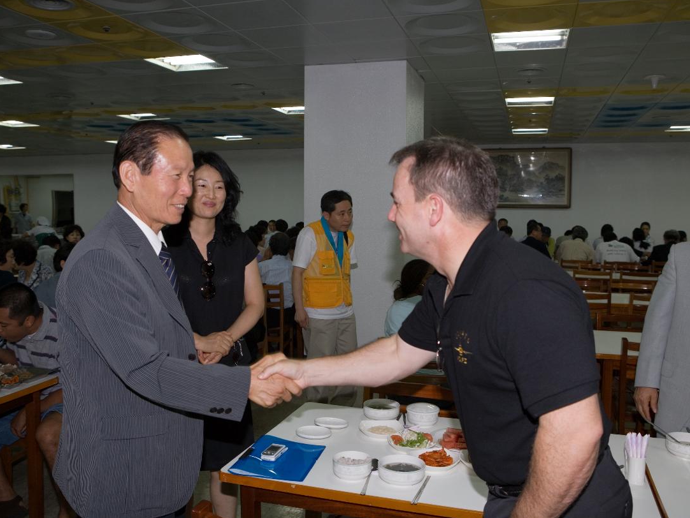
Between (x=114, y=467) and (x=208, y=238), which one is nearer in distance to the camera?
(x=114, y=467)

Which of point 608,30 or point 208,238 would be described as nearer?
point 208,238

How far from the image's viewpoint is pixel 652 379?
2.76m

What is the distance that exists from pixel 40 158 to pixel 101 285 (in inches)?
693

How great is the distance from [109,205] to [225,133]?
5.35 m

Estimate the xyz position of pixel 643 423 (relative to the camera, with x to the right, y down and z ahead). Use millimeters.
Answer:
(1831, 1009, 3684)

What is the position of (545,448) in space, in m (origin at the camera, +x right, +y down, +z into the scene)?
(0.40, 0.38, 1.20)

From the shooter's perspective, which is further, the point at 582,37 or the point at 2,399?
the point at 582,37

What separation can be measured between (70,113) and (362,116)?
5883mm

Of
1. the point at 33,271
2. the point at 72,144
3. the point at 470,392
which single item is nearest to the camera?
the point at 470,392

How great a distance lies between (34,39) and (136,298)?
16.2 ft

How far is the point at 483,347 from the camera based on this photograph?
1.30 metres

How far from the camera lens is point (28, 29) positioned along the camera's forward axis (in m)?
5.09

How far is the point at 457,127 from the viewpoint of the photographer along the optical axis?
11116mm

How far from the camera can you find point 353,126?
6193 mm

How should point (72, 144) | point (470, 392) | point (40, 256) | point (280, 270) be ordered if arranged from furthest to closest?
point (72, 144), point (40, 256), point (280, 270), point (470, 392)

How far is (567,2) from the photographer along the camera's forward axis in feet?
14.6

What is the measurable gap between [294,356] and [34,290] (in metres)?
3.00

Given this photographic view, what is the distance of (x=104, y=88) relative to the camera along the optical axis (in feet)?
25.0

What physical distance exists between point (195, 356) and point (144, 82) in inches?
248

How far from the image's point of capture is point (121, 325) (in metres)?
1.51

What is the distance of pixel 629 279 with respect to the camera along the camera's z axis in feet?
24.2

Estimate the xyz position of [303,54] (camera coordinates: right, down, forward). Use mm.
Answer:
(-414, -2036, 5916)
